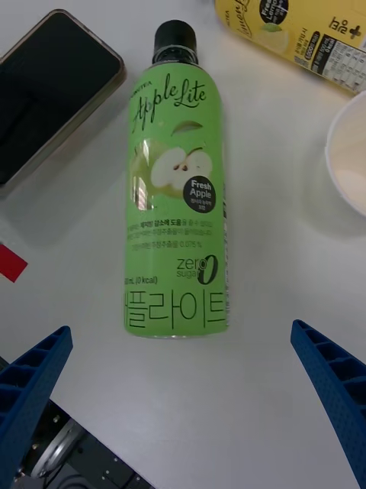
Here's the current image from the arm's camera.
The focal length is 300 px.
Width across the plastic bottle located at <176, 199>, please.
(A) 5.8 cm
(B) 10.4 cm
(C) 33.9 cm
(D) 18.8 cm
A
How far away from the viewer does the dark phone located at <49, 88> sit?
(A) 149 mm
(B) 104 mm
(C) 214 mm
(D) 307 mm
C
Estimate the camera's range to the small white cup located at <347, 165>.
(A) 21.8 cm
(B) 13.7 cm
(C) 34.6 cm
A
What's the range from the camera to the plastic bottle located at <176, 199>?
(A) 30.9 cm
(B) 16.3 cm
B
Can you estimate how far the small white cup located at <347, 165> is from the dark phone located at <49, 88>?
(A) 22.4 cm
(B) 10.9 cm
A
